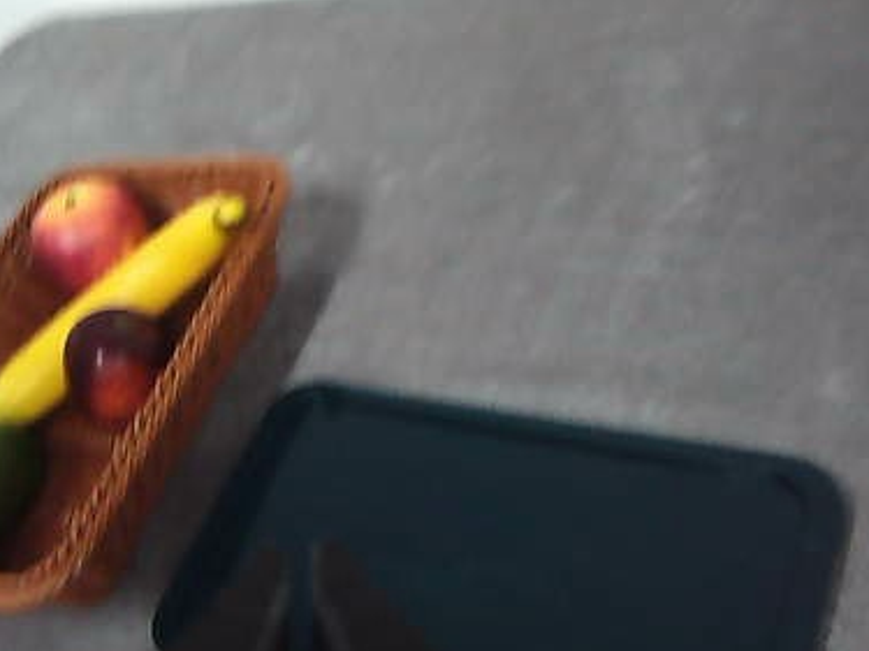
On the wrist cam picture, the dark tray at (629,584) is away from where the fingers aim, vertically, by 6.9 in down.
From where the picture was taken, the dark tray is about 16.4 in away.
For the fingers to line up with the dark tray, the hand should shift 5.2 in right.
